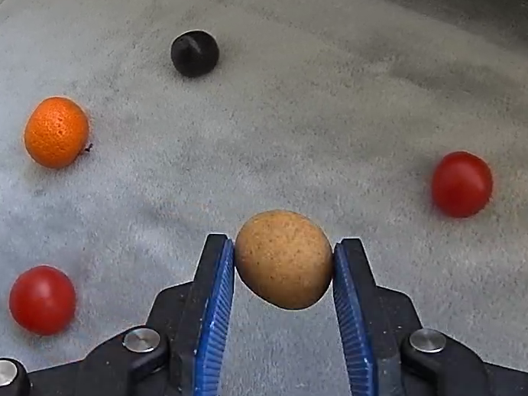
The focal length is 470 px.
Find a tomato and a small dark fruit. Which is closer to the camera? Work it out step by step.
Tomato: pixel (43, 292), depth: about 18.0 cm
Small dark fruit: pixel (196, 54), depth: about 22.9 cm
Compare the depths: 18.0 < 22.9
Closer: tomato
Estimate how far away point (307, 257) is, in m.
0.11
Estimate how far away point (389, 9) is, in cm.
22.9
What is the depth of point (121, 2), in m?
0.28
